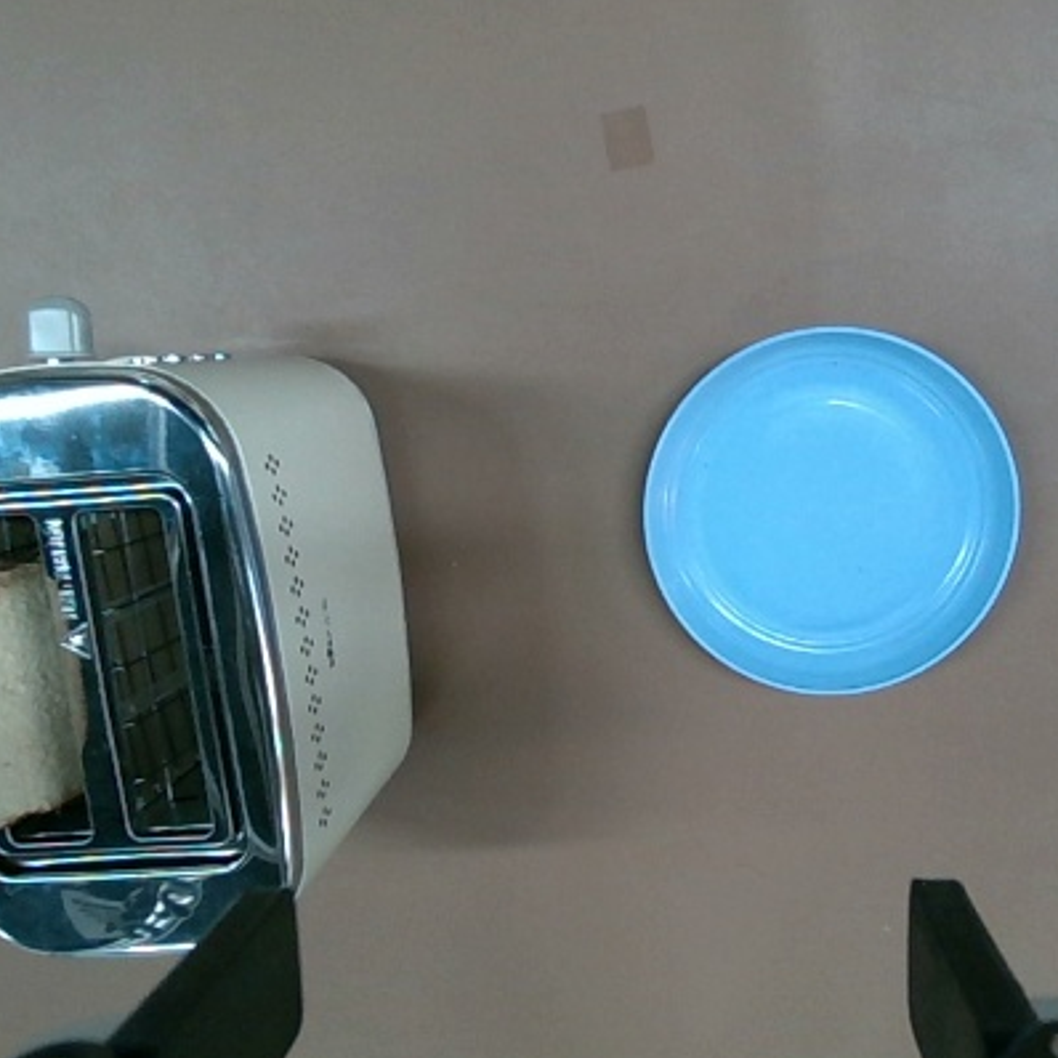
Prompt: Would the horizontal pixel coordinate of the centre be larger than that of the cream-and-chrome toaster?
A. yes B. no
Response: A

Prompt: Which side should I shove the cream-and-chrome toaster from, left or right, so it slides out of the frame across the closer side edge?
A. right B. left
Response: A

